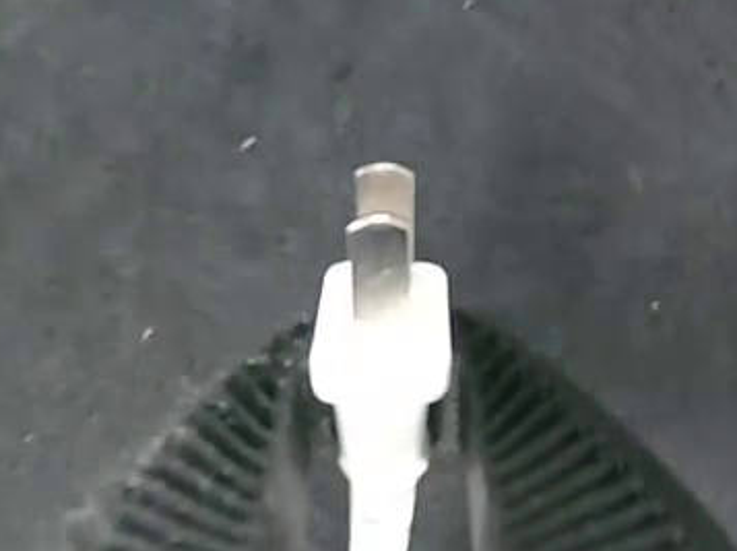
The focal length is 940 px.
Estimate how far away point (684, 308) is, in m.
0.146
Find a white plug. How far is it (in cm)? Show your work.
Position in the image: (382, 345)
Edge pixels: (310, 371), (451, 371)
Span in the image = 451 - 310 = 141 px
Physical span ≈ 1.7 cm
Depth = focal length * physical span / span in the image = 940 * 1.7 / 141 = 11.3 cm
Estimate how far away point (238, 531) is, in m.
0.090
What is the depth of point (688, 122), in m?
0.134
